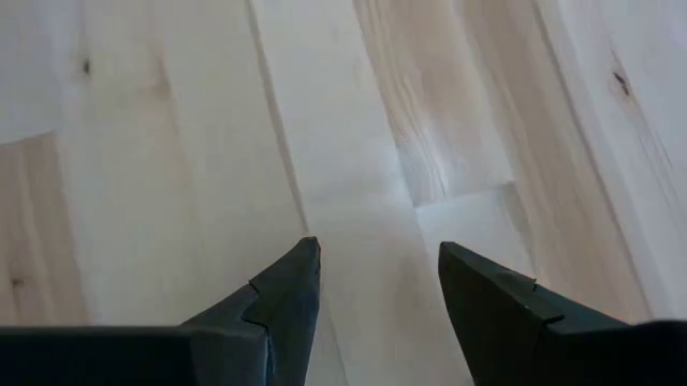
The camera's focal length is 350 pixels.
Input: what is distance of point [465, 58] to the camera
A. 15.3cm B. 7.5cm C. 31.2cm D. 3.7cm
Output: A.
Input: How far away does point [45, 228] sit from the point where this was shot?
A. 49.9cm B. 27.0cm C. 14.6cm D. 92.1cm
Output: C.
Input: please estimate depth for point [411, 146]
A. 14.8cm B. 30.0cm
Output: A.
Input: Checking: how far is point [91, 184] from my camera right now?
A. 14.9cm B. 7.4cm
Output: A.
